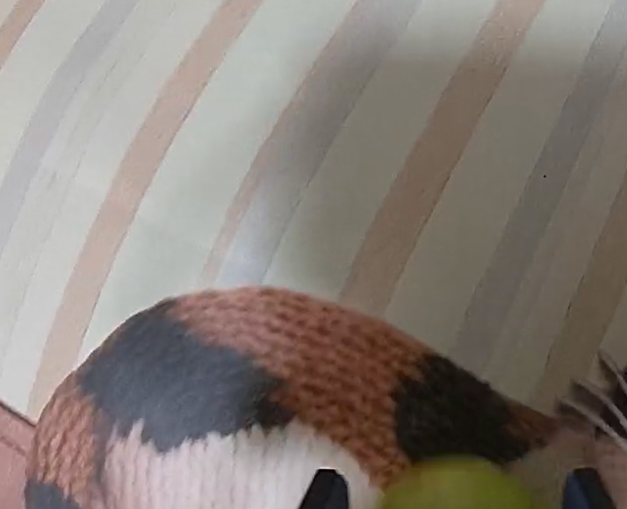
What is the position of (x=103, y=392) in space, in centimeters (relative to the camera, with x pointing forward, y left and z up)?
(15.3, 6.6, -3.9)

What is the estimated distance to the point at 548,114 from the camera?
0.154 meters

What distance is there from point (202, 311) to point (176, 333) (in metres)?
0.010

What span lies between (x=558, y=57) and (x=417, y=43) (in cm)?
4.7

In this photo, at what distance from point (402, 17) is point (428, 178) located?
0.180 ft

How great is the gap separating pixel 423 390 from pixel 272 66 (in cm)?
10.8

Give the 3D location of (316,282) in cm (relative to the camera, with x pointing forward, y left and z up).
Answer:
(15.3, -0.1, -0.8)

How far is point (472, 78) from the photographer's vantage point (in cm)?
15.6

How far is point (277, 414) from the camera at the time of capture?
0.489ft

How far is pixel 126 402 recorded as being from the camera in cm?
15.2

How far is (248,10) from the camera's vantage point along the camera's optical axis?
16.2 centimetres

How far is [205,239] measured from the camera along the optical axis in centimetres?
15.5

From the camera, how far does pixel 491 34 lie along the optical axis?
15.7 centimetres

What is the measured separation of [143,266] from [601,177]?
0.143m

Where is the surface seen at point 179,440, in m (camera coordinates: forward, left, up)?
(0.149, 0.042, -0.053)

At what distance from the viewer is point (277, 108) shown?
0.158m

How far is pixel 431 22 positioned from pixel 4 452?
0.196 meters

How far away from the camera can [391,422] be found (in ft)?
0.484
